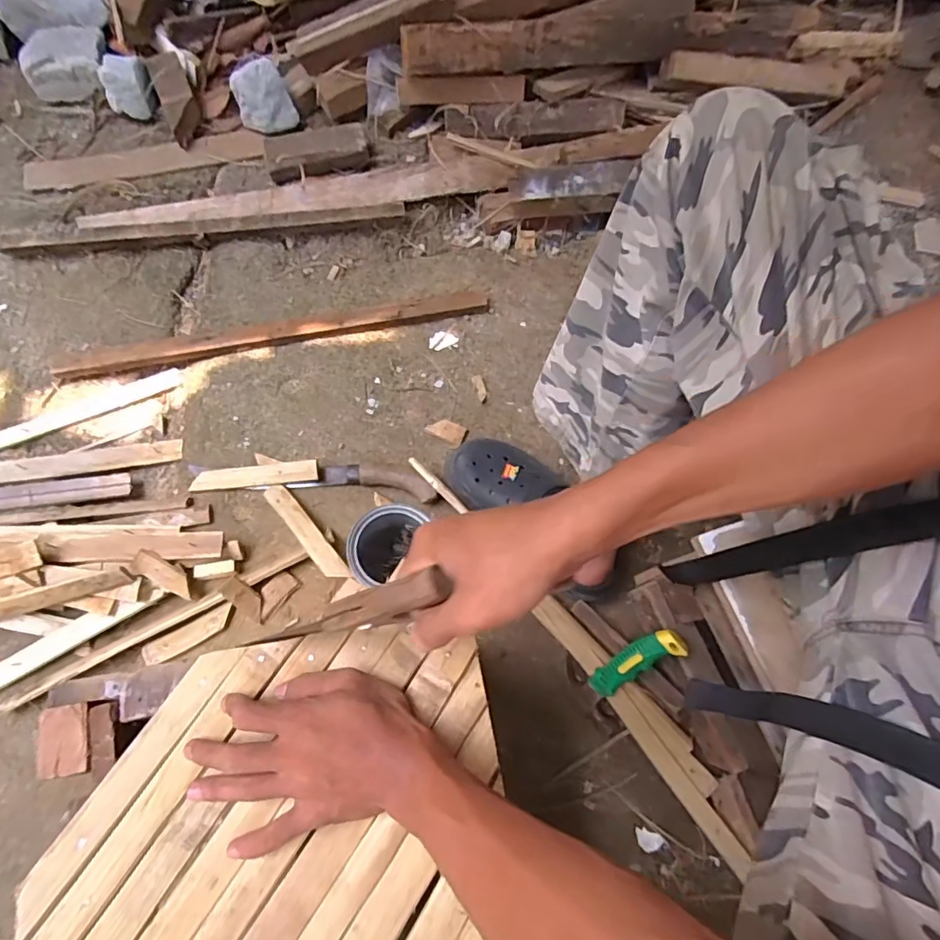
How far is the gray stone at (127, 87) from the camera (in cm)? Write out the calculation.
Endpoints: (114, 53), (139, 121)
Real span ≈ 13.0 cm
Apparent span = √((139 - 114)² + (121 - 53)²) = 72 px
Focal length ≈ 540 px
Depth = focal length · real span / apparent span = 540 · 13.0 / 72 = 97.5 cm
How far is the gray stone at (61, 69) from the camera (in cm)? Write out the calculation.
Endpoints: (17, 57), (101, 57)
Real span ≈ 15.0 cm
Apparent span = 101 - 17 = 84 px
Depth = focal length · real span / apparent span = 540 · 15.0 / 84 = 96.4 cm
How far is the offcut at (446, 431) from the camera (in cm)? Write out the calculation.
Endpoints: (427, 425), (461, 443)
Real span ≈ 5.7 cm
Apparent span = √((461 - 427)² + (443 - 425)²) = 38 px
Depth = focal length · real span / apparent span = 540 · 5.7 / 38 = 81.0 cm
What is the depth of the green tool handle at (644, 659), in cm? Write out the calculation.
Endpoints: (589, 686), (681, 637)
Real span ≈ 12.3 cm
Apparent span = √((681 - 589)² + (686 - 637)²) = 104 px
Depth = focal length · real span / apparent span = 540 · 12.3 / 104 = 63.9 cm
